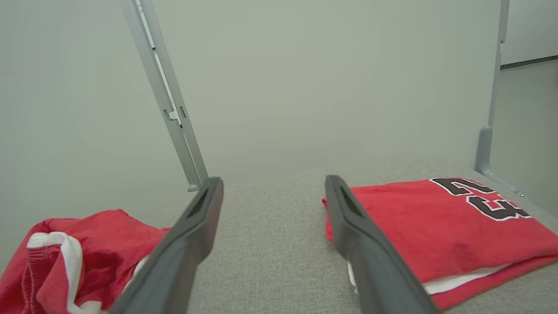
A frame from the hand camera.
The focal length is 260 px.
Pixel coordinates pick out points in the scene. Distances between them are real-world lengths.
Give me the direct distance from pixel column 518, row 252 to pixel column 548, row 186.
Approx. 1001 mm.

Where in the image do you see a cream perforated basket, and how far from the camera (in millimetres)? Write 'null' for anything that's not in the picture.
null

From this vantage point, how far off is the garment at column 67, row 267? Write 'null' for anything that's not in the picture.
Approx. 193 mm.

